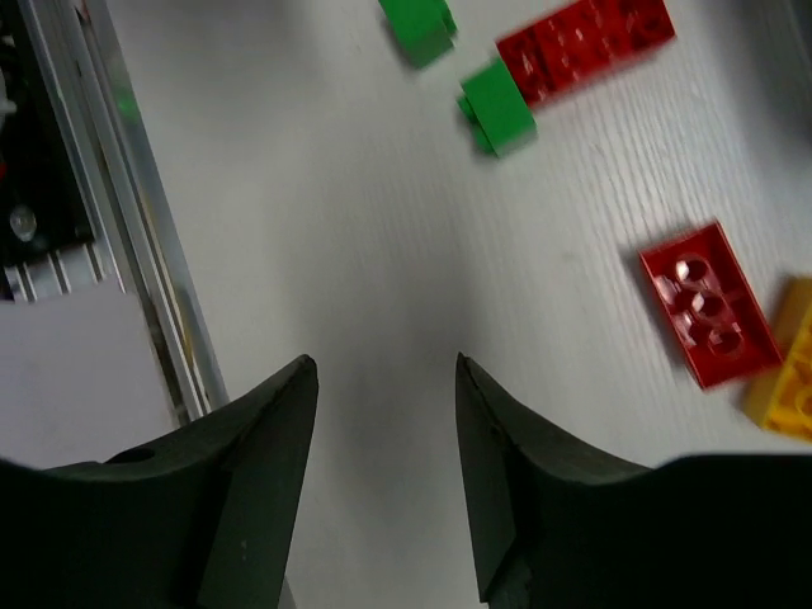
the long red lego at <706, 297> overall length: 6 centimetres
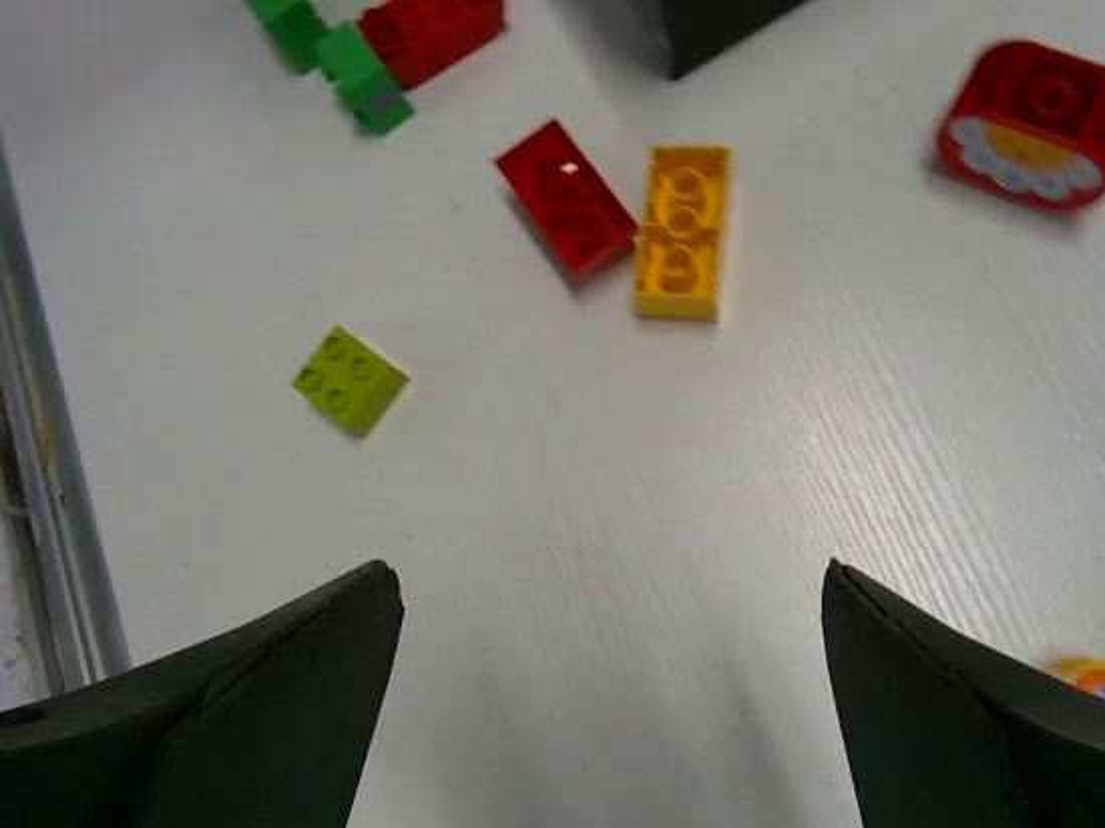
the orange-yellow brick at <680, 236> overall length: 7 centimetres
